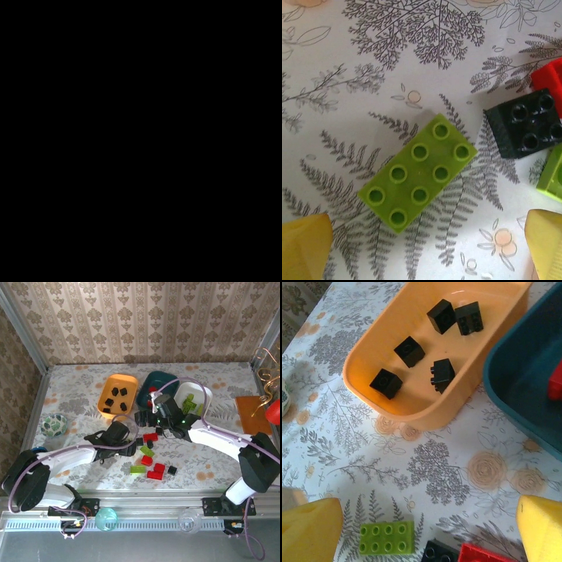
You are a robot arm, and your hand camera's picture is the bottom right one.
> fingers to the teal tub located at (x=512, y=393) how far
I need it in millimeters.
201 mm
